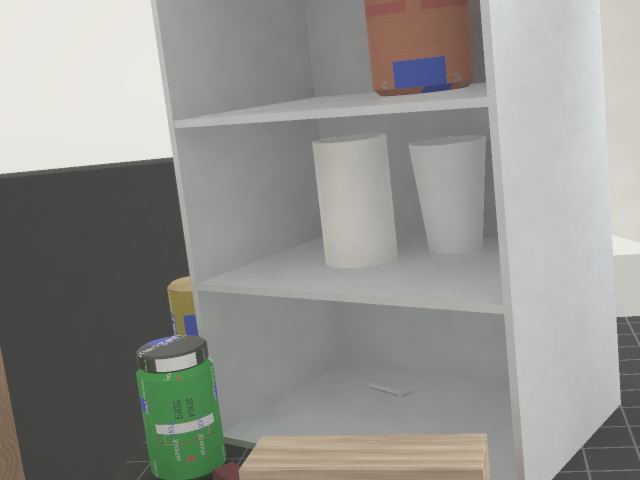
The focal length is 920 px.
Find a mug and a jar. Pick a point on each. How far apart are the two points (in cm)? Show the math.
Mug: pixel (355, 200), depth ≈ 80.6 cm
Jar: pixel (180, 408), depth ≈ 76.0 cm
Difference across the image ≈ 22.7 cm
Depth difference = 80.6 - 76.0 = 4.6 cm
Total distance = √(difference across the image² + depth difference²) = √(22.7² + 4.6²) = 23.2 cm
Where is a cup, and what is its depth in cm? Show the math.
Pixel: (451, 191)
Edges: (419, 199), (483, 191)
Size in the image = √((483 - 419)² + (199 - 191)²) = 64 px
Actual size ≈ 5.8 cm
Depth = focal length × actual size / size in the image = 920 × 5.8 / 64 = 83.4 cm
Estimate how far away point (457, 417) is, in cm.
83.4
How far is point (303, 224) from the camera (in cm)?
95.3
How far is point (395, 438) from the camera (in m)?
0.66
